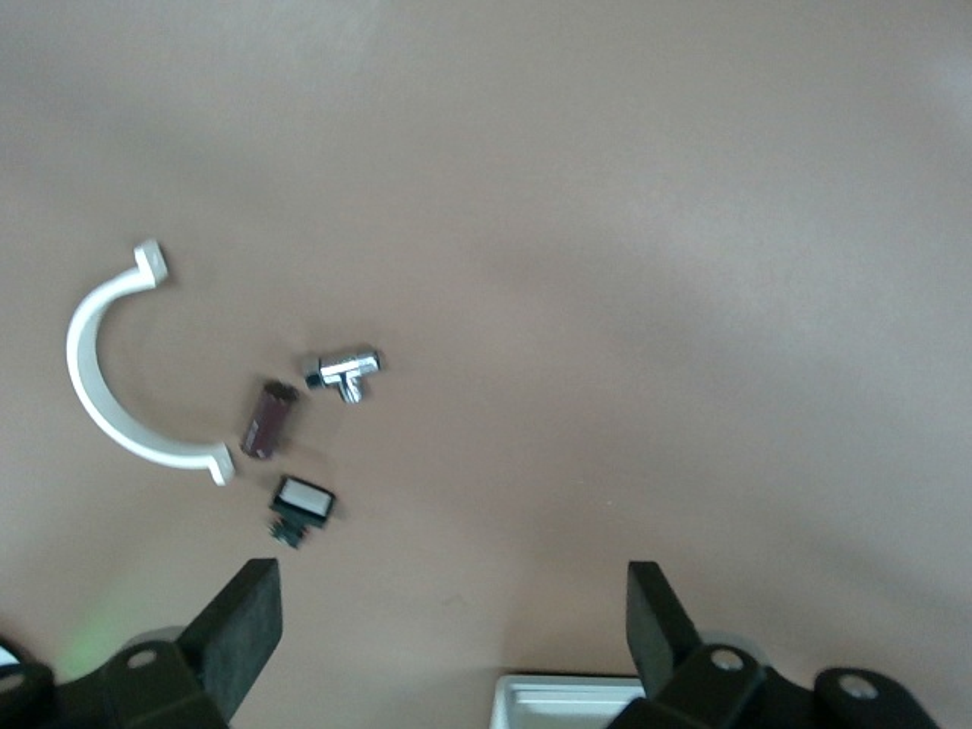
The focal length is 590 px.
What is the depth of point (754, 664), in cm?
10.5
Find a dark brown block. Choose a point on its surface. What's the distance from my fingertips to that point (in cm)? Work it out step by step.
Where the fingertips would meet: at (453, 593), depth: about 16.4 cm
Dark brown block: at (271, 418), depth: about 47.0 cm
Forward = object depth - fingertip depth = 47.0 - 16.4 = 30.6 cm
Right of the fingertips: about -16.6 cm
Down from the fingertips: about -2.4 cm
Straight-line distance = sqrt(forward^2 + right^2 + down^2) = sqrt(30.6^2 + (-16.6)^2 + (-2.4)^2) = 34.9 cm
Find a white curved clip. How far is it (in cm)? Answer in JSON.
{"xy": [87, 372], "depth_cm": 46.2}
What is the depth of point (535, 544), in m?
0.560
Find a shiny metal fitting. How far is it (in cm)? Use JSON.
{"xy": [348, 369], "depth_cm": 46.5}
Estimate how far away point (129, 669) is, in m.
0.101
